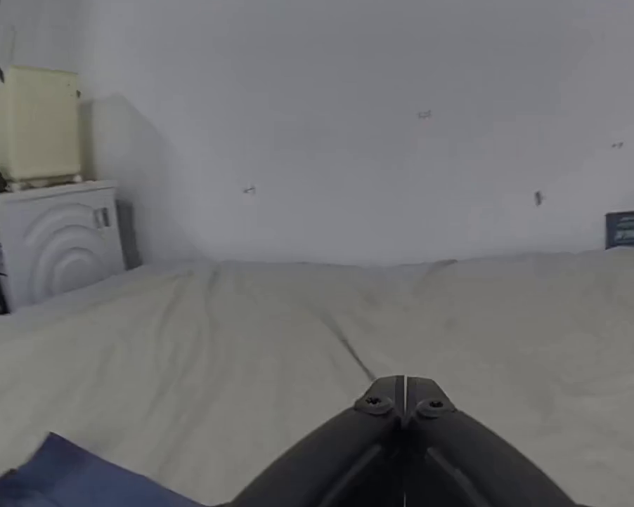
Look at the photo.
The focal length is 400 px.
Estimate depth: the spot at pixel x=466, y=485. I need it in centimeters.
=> Around 6.5 cm
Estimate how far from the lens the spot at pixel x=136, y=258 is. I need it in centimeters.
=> Around 172.4 cm
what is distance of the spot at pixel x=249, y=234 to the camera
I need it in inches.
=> Around 57.6 in
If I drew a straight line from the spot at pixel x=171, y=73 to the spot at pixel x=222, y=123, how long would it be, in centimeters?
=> Around 34.8 cm
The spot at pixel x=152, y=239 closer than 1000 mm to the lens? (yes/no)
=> No
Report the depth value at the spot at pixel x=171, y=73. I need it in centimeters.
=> Around 145.6 cm
